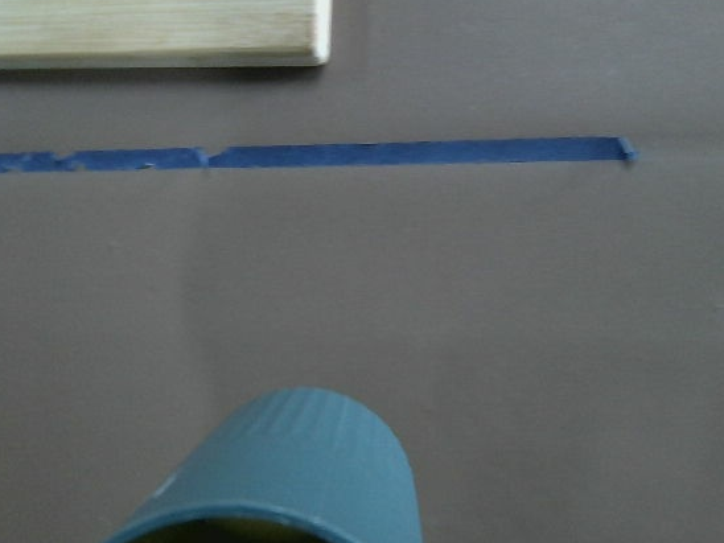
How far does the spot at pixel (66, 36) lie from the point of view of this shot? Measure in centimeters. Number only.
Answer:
28.3
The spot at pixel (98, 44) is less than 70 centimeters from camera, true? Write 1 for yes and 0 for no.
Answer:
1
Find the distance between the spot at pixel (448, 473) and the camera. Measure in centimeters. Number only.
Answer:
26.4
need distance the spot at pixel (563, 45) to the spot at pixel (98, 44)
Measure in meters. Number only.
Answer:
0.207
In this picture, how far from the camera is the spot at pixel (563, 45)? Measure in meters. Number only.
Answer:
0.260
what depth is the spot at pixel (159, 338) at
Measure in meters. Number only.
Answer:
0.288
